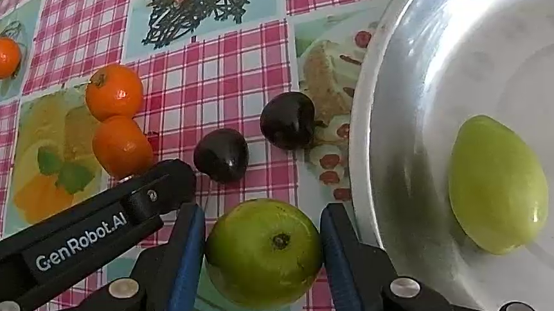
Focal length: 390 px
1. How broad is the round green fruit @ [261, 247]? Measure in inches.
Around 1.3 in across.
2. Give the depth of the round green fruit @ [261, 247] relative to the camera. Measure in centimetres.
Estimated at 10.2 cm.
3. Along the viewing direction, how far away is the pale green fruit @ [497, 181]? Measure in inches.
Roughly 4.8 in from the viewpoint.
